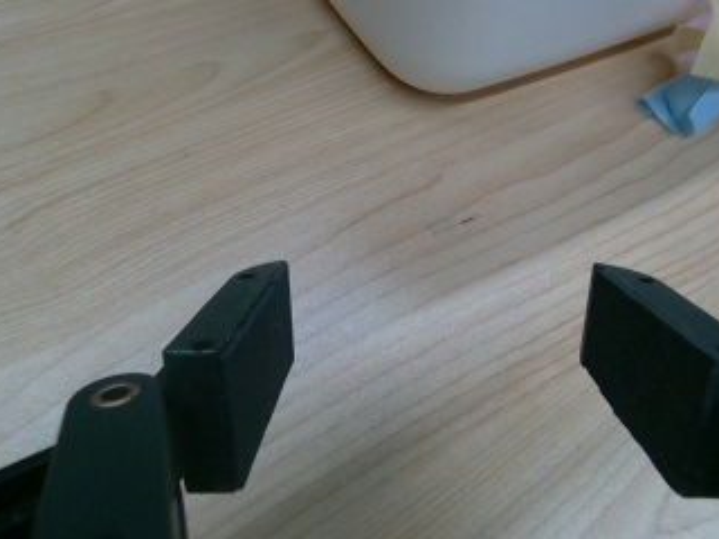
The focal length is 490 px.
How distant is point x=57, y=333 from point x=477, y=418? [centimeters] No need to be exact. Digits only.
12
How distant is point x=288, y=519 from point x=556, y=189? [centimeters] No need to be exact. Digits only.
14
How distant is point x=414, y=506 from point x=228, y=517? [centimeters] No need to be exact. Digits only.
5
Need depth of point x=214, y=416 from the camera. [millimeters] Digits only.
70
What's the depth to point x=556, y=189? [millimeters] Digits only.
182
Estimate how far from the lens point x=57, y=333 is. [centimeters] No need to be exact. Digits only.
15
